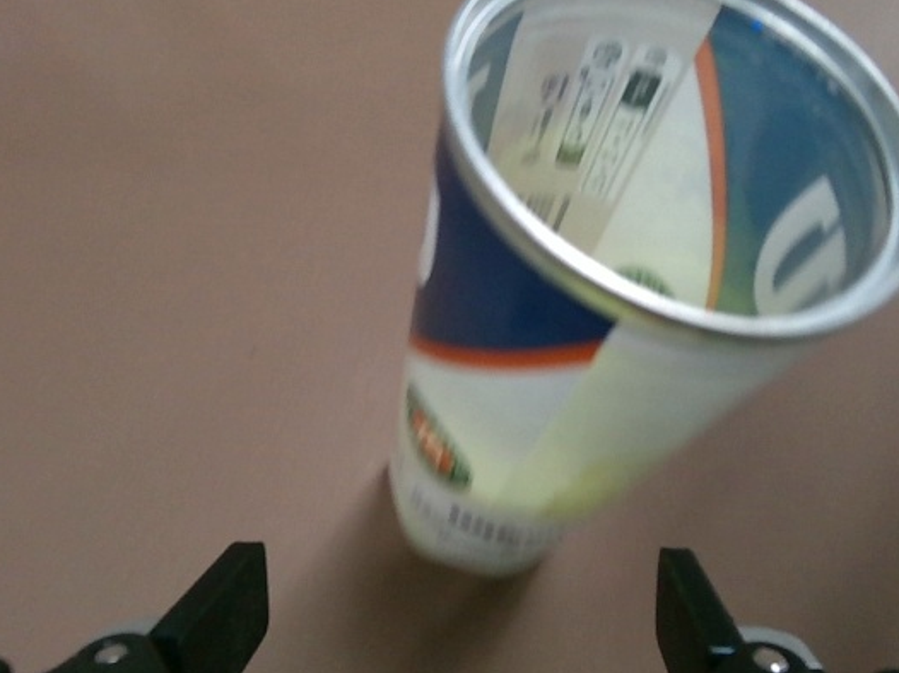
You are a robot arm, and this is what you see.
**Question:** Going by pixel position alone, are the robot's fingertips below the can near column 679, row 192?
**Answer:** Yes.

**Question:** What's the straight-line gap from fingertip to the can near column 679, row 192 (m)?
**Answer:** My estimate: 0.110 meters.

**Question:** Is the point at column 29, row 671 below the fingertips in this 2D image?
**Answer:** Yes.

